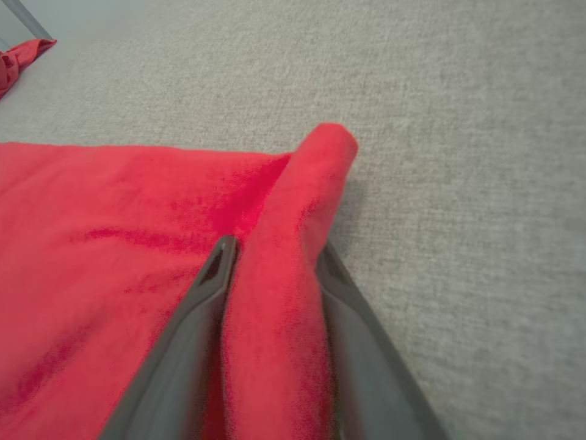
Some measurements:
[INFO] camera-to-spot at <210, 123> distance (cm): 14.7
[INFO] camera-nearest of the spot at <29, 88> and the spot at <555, 269>: spot at <555, 269>
[INFO] d(the spot at <210, 123>, the spot at <356, 15>) (cm): 9.0
